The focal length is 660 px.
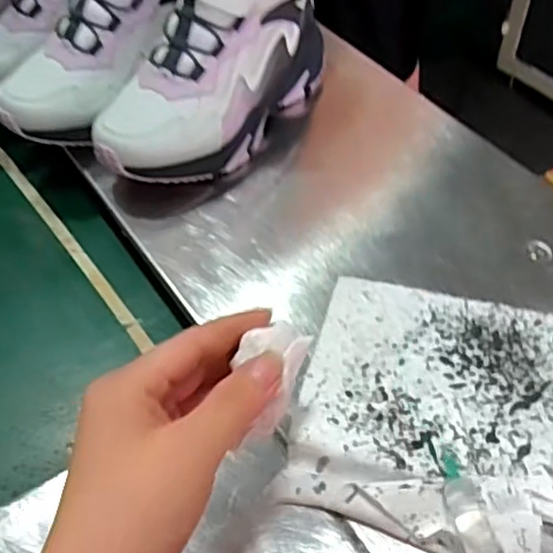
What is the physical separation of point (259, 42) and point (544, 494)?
0.388m

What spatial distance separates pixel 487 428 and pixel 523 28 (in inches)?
62.22

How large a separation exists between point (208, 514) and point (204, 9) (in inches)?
14.46

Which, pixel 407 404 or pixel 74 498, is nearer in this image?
pixel 74 498

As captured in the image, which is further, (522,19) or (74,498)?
(522,19)

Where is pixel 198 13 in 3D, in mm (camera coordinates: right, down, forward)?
(-60, -199, 509)

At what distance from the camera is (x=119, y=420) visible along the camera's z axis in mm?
256

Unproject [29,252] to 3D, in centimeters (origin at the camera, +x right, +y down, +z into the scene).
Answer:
(-20.6, -2.0, 54.1)

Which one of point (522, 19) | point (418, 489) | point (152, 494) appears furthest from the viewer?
point (522, 19)

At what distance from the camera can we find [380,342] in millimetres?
412

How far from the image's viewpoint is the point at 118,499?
0.241 metres

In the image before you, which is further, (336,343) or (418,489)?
(336,343)

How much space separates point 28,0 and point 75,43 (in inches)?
3.19

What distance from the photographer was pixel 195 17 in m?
0.511

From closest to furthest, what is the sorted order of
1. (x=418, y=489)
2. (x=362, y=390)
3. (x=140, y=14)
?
(x=418, y=489), (x=362, y=390), (x=140, y=14)

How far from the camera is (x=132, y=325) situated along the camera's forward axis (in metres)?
0.494

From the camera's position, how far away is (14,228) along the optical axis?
1.831ft

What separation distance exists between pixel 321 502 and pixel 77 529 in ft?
0.510

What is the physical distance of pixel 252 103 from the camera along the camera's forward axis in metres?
0.543

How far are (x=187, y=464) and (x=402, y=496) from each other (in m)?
0.145

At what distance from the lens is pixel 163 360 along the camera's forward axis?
27.6cm

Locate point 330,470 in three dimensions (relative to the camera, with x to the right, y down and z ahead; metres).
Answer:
(0.030, 0.111, 0.369)

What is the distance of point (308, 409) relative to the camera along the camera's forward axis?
38.2 cm
